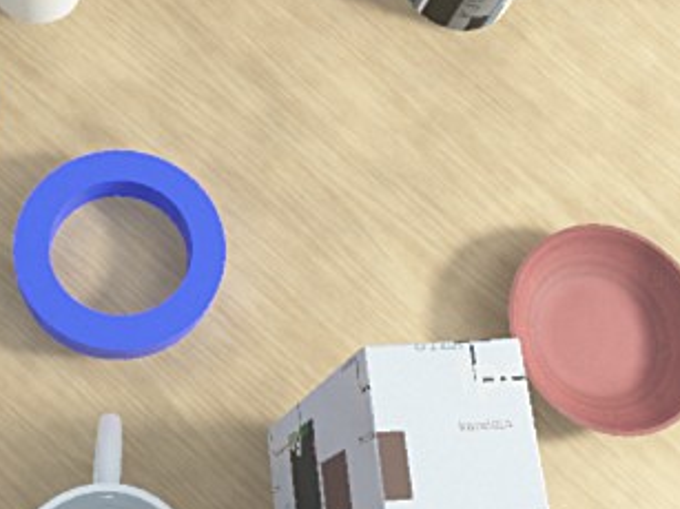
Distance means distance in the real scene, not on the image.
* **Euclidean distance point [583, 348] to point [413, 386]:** 26.3 cm
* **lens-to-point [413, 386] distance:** 39.2 cm
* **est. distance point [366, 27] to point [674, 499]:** 33.1 cm
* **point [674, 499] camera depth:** 61.8 cm
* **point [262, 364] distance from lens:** 58.3 cm
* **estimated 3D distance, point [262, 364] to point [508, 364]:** 20.8 cm
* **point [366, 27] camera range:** 66.7 cm
